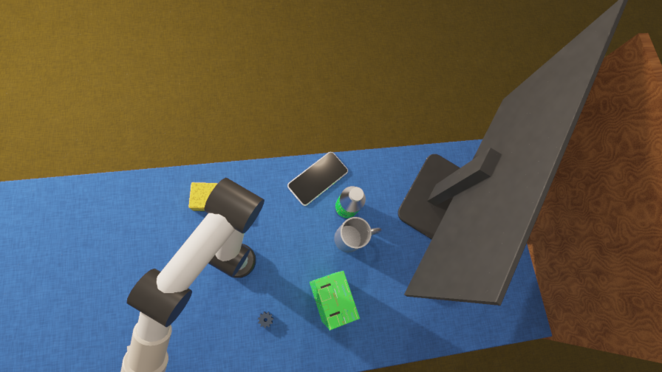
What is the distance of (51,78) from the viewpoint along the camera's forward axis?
1.73 meters

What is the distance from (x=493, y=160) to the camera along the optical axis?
2.294ft

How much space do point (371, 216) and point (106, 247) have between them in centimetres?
63.9

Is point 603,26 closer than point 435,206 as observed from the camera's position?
Yes

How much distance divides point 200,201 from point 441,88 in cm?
156.5

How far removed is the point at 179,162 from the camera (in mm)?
1691

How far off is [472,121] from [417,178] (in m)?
1.17

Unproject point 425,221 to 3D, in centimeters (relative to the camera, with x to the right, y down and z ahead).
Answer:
(24.6, 9.4, 93.3)

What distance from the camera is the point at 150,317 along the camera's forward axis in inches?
20.18

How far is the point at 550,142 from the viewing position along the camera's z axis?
0.54 meters

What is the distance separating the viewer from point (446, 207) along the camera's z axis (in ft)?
3.12

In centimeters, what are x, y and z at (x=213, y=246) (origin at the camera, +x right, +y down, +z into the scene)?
(-17.1, 8.9, 52.2)

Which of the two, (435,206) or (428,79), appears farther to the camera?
(428,79)

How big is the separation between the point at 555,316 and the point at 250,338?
2.445ft

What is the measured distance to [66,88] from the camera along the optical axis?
5.653 ft

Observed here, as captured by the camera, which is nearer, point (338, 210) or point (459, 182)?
point (459, 182)

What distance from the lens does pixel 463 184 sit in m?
0.77
